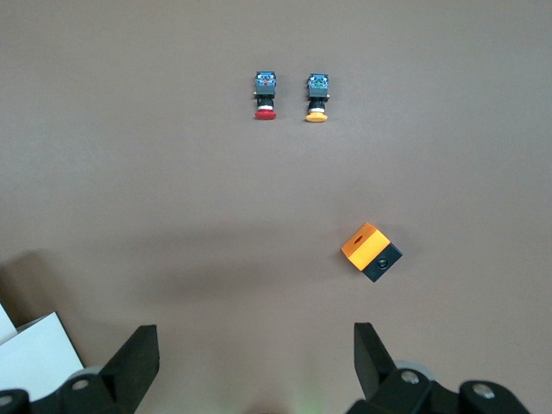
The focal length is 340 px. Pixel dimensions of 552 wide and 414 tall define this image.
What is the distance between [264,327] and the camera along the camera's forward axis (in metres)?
0.674

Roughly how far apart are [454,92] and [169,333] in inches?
28.49

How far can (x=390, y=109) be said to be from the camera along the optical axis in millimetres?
615

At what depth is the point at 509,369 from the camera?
2.222ft

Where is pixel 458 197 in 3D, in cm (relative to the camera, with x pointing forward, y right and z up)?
(63.4, 34.5, 2.0)

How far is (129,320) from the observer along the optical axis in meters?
0.675

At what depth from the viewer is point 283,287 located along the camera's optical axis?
66.3 centimetres

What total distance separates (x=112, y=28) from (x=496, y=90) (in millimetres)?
712

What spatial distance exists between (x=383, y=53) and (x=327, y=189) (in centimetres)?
26.5

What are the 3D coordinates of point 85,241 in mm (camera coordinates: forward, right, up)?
(655, -380, -65)

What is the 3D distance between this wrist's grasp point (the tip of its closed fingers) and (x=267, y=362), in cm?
58.1

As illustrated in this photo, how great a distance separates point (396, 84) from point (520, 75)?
0.226 meters

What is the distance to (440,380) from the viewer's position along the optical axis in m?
0.683

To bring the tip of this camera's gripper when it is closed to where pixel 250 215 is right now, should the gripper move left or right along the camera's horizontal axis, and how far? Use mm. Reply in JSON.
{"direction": "left", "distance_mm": 42}

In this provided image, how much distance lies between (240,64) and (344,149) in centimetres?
24.8

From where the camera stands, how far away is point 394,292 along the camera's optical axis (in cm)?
66.0

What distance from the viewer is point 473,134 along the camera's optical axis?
0.619 metres

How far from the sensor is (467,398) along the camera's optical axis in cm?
9.4

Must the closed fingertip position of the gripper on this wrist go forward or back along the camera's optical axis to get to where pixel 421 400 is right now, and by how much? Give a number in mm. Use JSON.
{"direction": "back", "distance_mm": 69}

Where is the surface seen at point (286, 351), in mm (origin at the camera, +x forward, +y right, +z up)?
(680, 18, -293)

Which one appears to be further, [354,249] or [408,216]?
[408,216]

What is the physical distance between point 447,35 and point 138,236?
0.688 meters

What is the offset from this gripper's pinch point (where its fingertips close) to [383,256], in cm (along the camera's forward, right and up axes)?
(41.1, 19.2, -2.3)

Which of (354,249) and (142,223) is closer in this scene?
(354,249)
